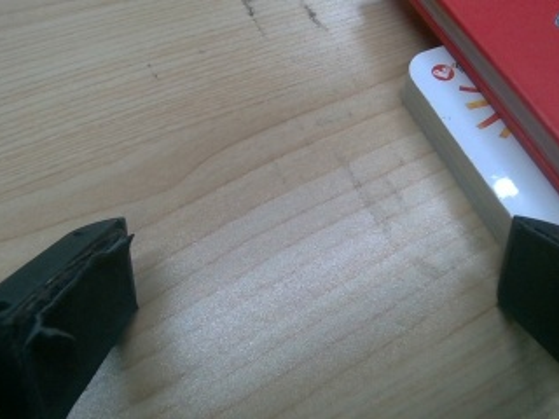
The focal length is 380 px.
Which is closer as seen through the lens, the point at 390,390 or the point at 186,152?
the point at 390,390

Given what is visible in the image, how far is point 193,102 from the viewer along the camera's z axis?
0.412ft

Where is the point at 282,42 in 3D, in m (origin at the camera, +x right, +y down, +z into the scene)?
(0.001, -0.061, 0.138)

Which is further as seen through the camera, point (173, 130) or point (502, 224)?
point (173, 130)

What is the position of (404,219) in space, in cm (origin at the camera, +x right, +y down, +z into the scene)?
(3.5, 0.3, 10.6)

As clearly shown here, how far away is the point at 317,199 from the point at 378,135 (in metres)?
0.030

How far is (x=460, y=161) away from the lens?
0.350 feet

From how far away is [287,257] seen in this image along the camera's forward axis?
0.101 m

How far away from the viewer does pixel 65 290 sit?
0.205 ft

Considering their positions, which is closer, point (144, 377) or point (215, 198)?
point (144, 377)

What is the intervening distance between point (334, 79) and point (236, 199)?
0.056m

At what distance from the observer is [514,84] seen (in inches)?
3.94

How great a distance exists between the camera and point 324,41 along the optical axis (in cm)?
13.8

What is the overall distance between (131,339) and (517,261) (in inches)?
3.54

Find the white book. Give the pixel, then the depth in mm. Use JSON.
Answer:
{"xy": [472, 142], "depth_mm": 105}

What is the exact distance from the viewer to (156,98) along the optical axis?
0.126 metres

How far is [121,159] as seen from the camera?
116mm

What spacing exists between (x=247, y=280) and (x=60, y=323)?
0.153 feet
